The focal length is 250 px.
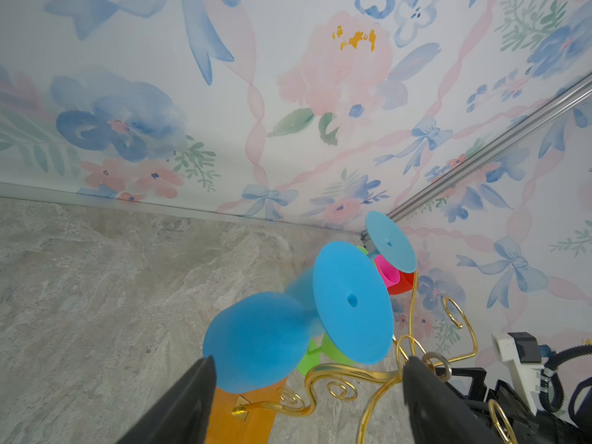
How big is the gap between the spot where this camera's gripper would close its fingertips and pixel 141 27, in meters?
0.359

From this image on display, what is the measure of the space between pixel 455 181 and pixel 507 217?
0.549ft

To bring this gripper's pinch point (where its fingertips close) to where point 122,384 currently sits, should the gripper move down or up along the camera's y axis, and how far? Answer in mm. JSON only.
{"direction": "down", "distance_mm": 147}

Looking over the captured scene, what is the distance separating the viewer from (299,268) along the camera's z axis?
641 mm

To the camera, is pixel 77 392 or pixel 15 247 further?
pixel 15 247

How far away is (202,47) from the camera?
31.7 centimetres

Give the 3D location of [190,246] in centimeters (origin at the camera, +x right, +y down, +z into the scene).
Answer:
(-20.1, 4.5, 49.0)

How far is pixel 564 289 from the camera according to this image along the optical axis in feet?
1.833

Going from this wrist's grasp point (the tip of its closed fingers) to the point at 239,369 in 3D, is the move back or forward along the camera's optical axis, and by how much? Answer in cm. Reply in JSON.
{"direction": "forward", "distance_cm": 11.9}

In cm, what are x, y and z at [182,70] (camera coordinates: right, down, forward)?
(-14.4, -18.0, 33.2)

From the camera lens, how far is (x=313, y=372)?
0.845ft

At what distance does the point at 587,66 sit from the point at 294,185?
70.3 centimetres

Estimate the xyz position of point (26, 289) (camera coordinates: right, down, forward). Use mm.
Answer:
(-336, 79, 329)

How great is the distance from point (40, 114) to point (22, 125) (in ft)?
0.095

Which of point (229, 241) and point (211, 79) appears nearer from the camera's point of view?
point (211, 79)

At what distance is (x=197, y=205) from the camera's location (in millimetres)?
551

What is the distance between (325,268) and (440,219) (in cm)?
77.9

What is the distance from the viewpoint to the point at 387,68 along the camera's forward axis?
1.356ft

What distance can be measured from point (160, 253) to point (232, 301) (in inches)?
5.94

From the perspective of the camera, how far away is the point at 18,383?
28.6 centimetres

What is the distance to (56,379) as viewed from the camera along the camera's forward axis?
11.94 inches

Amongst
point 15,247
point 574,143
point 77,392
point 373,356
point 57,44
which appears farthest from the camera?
point 574,143

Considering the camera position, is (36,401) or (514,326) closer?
(36,401)

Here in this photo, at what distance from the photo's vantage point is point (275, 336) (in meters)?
0.198

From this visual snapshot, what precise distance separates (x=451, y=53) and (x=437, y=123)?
0.533 feet

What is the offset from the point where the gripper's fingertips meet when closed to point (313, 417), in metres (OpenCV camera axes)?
(0.031, 0.296, 0.372)

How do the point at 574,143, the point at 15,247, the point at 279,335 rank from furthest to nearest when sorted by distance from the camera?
the point at 574,143 → the point at 15,247 → the point at 279,335
